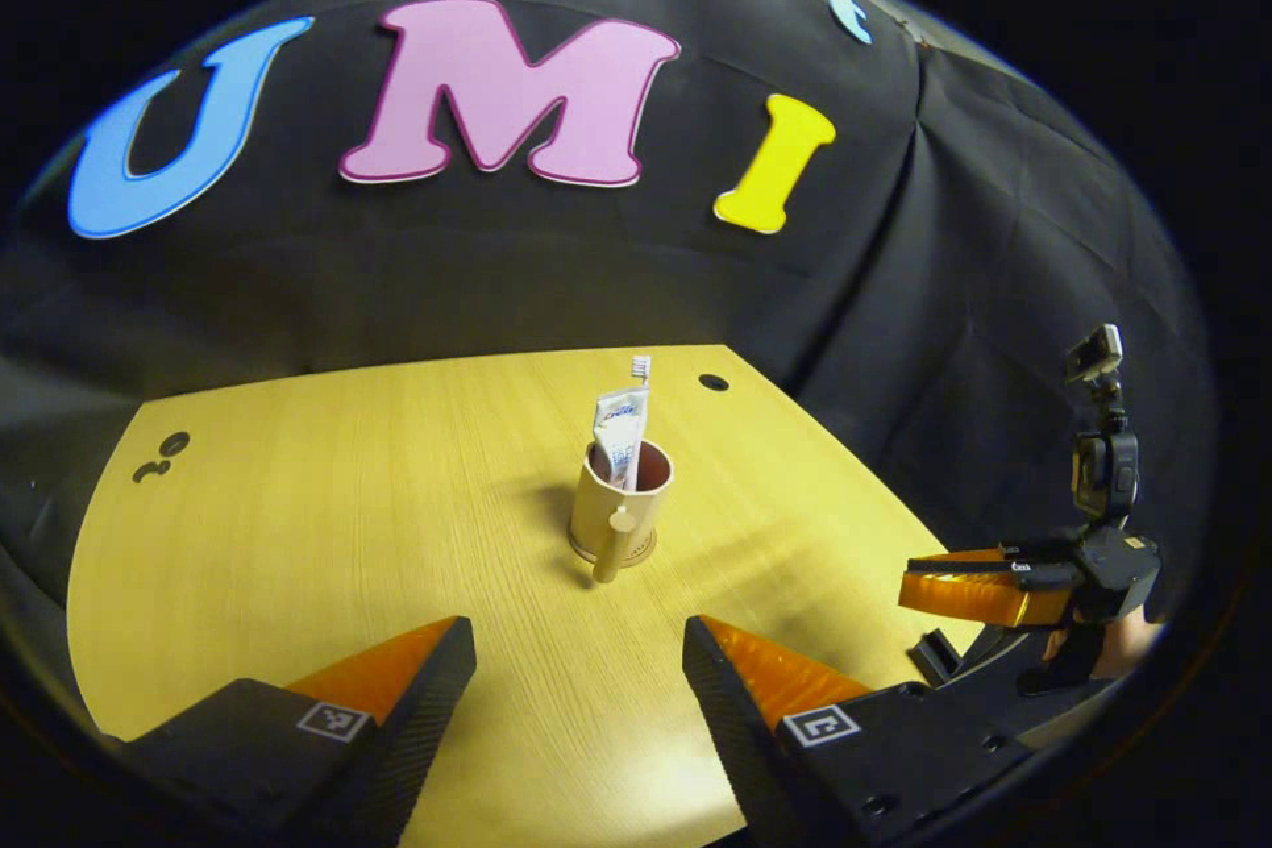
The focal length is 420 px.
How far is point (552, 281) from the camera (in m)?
0.559
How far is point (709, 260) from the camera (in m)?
0.595
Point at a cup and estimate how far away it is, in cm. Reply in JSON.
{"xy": [612, 544], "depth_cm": 30.5}
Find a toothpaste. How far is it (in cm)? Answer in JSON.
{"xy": [618, 425], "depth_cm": 32.1}
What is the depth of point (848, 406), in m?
0.807
